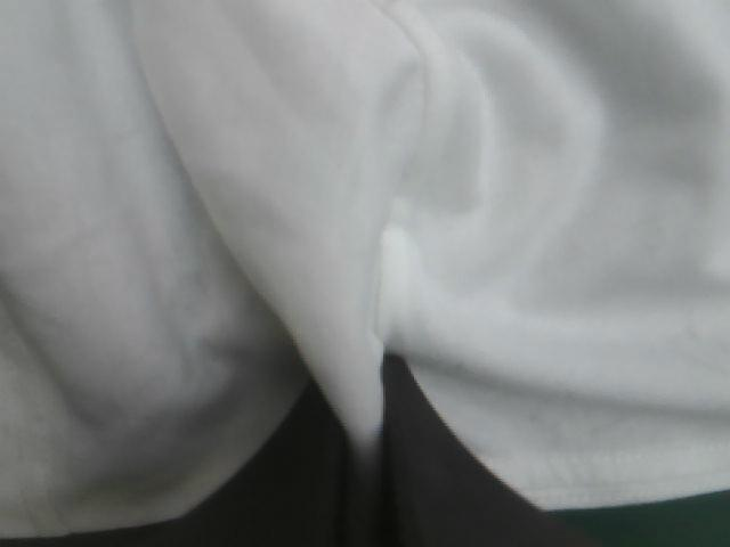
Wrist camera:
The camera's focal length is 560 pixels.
> How much distance separates the camera from the T-shirt located at (229,228)?
a. 6.0 cm b. 18.3 cm c. 10.5 cm
c. 10.5 cm
> 28 cm: is pixel (557,73) farther than that from the camera?
a. No b. Yes
a. No
> Find the distance between pixel (251,223) and the camera.
a. 10.3 cm b. 21.6 cm
a. 10.3 cm
> nearer the camera? pixel (621,229) or pixel (48,247)
a. pixel (48,247) b. pixel (621,229)
a. pixel (48,247)
> Say how far pixel (557,73) is from the T-shirt located at (229,228).
a. 7.2 cm b. 13.8 cm c. 26.3 cm d. 3.8 cm
a. 7.2 cm
> Give me the range from the camera to pixel (177,283).
a. 5.0 cm b. 10.6 cm c. 2.3 cm
b. 10.6 cm
> What's the distance from my viewpoint to pixel (495,173)?
a. 11.7 cm b. 1.5 cm c. 3.0 cm d. 5.9 cm
a. 11.7 cm
> Report the depth value at pixel (32,173).
a. 9.8 cm b. 14.6 cm
a. 9.8 cm
